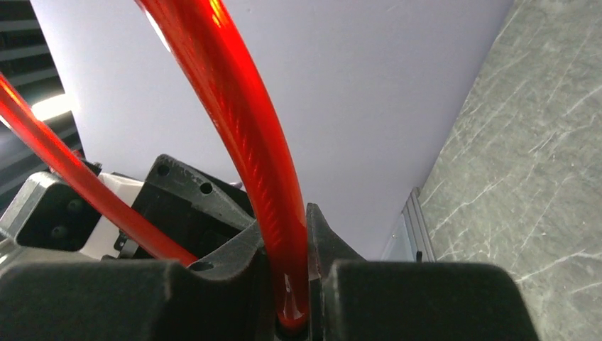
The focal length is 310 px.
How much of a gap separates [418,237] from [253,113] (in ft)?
2.033

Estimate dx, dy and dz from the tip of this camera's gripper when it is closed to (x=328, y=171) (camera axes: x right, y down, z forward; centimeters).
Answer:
(5.6, -1.3, 56.3)

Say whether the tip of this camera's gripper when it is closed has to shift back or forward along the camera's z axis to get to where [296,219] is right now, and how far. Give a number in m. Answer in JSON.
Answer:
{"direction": "back", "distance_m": 0.061}

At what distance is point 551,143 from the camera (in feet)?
1.101

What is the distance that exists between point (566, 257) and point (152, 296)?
37.6 cm

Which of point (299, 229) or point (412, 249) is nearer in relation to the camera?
point (299, 229)

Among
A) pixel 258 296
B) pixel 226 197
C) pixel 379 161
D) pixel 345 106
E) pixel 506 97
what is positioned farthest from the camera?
pixel 379 161

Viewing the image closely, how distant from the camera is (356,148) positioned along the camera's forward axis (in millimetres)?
668

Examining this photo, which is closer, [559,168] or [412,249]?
[559,168]

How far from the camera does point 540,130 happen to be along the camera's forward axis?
355 mm

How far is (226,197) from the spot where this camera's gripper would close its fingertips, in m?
0.061

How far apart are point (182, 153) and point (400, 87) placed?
1.740ft

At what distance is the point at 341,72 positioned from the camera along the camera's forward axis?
0.581m

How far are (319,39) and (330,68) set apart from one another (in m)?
0.056

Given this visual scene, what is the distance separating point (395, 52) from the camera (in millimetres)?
548

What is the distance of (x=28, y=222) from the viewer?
0.174 m

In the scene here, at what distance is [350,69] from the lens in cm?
57.6

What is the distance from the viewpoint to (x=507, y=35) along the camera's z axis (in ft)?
1.508

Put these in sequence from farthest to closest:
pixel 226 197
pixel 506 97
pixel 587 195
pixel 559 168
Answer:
pixel 506 97
pixel 559 168
pixel 587 195
pixel 226 197

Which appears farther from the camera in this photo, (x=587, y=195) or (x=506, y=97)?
(x=506, y=97)

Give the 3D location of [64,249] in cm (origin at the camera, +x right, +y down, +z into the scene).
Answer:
(-15.2, 5.0, 19.2)

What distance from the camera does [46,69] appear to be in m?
2.025

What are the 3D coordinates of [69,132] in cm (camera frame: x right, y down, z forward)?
(-180.7, -27.9, 232.7)

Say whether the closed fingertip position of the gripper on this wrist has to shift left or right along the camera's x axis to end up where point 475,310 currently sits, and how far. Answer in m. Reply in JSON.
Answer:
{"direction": "right", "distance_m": 0.022}

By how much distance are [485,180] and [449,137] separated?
0.167m

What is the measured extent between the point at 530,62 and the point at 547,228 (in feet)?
0.718

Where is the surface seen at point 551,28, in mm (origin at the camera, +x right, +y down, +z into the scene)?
(299, -172, 371)
